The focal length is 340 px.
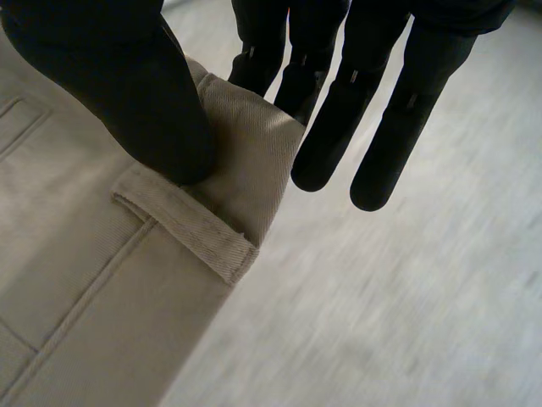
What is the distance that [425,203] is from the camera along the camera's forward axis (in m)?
0.607

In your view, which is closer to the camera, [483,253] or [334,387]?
[334,387]

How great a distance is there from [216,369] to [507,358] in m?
0.403

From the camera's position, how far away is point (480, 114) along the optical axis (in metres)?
0.760

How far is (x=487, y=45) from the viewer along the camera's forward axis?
93.4 cm

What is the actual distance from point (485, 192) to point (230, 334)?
1.760ft

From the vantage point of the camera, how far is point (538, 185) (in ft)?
2.130

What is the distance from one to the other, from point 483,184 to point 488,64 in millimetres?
440

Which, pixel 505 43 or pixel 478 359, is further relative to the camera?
pixel 505 43

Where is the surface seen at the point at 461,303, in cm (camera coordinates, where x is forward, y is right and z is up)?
(50.4, 29.5, -15.6)

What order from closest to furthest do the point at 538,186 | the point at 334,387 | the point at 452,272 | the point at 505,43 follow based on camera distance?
the point at 334,387 → the point at 452,272 → the point at 538,186 → the point at 505,43

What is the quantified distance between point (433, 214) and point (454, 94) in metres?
0.376

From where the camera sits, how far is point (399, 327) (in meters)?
0.477

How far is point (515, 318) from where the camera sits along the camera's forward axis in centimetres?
49.6

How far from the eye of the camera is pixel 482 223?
0.590m

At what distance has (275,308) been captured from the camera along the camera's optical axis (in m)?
0.482

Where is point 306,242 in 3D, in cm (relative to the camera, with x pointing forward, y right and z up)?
(54.6, 6.2, -6.9)
